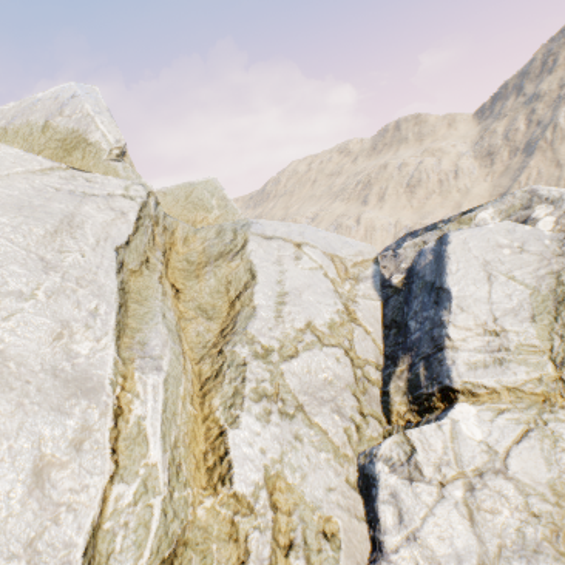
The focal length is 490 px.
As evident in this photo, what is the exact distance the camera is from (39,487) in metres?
4.96

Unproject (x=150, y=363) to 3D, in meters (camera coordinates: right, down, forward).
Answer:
(-1.84, 1.08, 6.82)

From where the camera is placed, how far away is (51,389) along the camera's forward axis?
5642 millimetres

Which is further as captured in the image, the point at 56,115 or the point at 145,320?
the point at 56,115

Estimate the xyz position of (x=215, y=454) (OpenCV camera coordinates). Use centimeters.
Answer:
(-94, 220, 689)

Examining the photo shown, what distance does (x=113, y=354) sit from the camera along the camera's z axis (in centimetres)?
646

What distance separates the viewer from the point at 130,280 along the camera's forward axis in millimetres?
8202

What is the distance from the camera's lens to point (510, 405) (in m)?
7.47

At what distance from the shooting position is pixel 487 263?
8744 millimetres

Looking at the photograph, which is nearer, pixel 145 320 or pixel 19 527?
pixel 19 527

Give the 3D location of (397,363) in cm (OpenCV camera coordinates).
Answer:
(187, 130, 931)

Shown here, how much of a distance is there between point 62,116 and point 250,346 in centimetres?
659

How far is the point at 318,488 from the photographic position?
7158 mm

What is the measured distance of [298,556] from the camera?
20.9 ft

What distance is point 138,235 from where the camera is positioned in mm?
8614

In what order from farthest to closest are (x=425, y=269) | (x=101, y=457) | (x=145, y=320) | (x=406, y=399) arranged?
(x=425, y=269) → (x=406, y=399) → (x=145, y=320) → (x=101, y=457)

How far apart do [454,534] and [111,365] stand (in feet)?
14.3

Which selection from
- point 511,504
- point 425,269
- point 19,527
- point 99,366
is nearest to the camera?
point 19,527

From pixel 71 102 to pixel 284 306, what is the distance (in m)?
6.55

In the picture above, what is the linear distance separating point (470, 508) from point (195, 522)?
10.4ft

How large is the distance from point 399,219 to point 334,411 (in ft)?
251

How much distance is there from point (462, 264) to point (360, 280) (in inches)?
103
